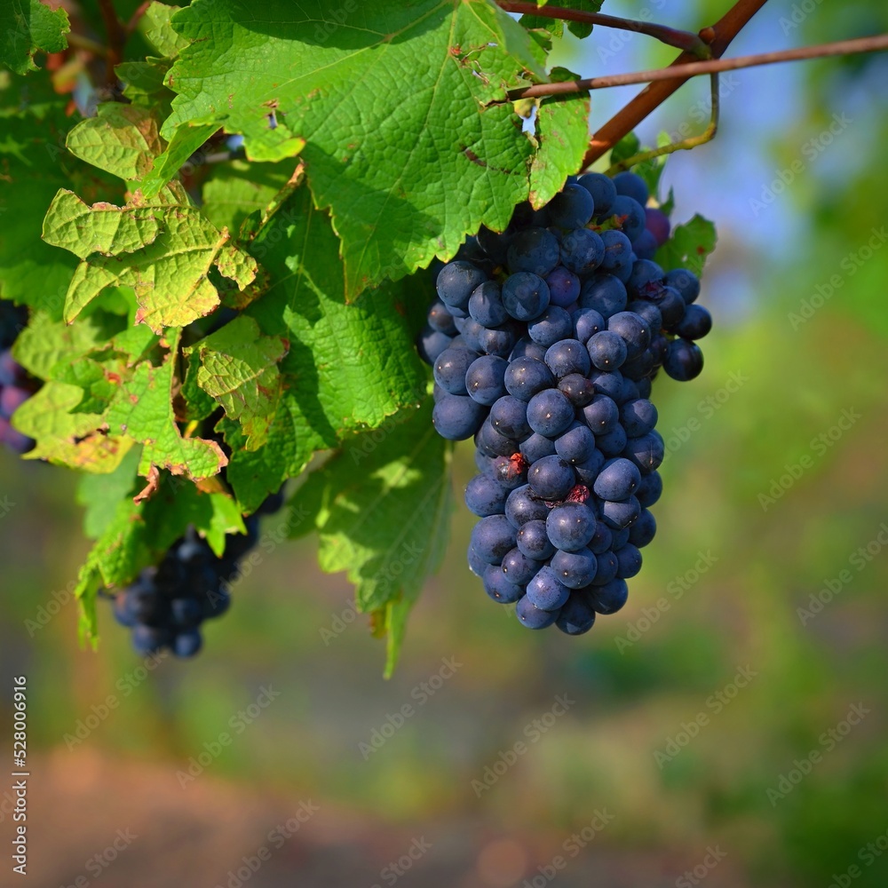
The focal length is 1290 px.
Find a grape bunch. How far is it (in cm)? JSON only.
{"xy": [563, 392], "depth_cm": 38.5}
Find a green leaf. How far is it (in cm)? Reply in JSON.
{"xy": [322, 350], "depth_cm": 40.5}
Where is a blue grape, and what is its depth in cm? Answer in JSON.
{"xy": [457, 416], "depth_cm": 39.8}
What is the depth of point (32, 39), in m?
0.402
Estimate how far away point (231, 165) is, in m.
0.454
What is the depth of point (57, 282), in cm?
47.3
